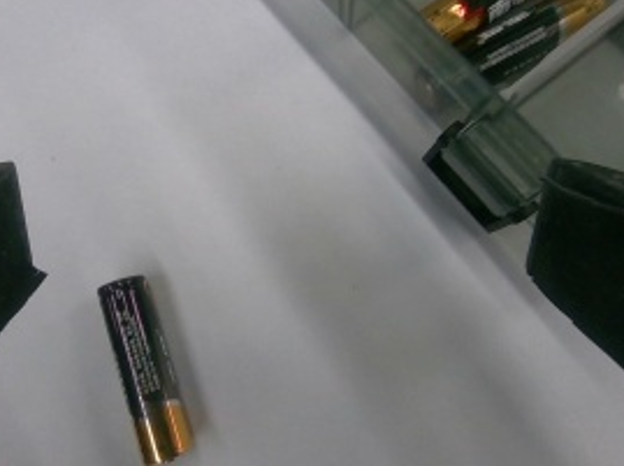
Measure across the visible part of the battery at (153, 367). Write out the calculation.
Real span ≈ 1.4 cm
Endpoints: (122, 377), (171, 363)
Span in the image = √((171 - 122)² + (377 - 363)²) = 51 px
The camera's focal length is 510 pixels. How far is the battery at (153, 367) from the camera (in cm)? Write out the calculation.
Distance = focal length × real span / span in the image = 510 × 1.4 / 51 = 14.0 cm
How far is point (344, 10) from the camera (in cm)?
14.3
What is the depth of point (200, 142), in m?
0.16
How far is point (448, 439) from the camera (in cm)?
13.0
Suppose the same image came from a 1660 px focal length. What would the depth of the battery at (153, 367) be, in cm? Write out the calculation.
Distance = focal length × real span / span in the image = 1660 × 1.4 / 51 = 45.6 cm
